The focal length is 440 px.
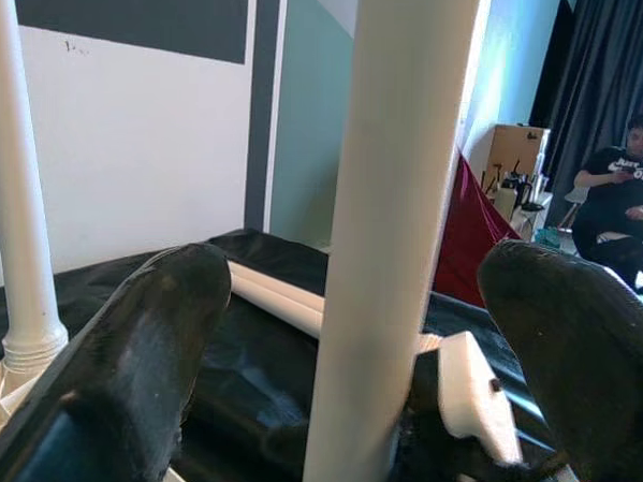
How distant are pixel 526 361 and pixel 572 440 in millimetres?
16

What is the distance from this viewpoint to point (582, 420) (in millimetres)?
70

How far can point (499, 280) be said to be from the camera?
9.2 centimetres

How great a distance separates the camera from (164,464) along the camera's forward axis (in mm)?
70

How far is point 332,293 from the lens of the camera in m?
0.153

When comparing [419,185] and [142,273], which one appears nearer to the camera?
[142,273]

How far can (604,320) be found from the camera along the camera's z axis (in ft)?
0.217

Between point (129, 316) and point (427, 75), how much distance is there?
0.097m

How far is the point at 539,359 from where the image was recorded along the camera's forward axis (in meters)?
0.079

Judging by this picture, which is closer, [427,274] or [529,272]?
[529,272]

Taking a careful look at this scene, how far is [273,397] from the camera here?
1.575 feet

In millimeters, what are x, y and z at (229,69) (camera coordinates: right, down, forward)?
(-191, -356, 895)

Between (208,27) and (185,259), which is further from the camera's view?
(208,27)

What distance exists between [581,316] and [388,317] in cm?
7.9

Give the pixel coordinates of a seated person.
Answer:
[617,206]

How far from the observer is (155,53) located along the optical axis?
2.490ft

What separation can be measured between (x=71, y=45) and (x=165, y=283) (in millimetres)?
737

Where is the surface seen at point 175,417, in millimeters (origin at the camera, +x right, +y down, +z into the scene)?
(-24, 29, 72)
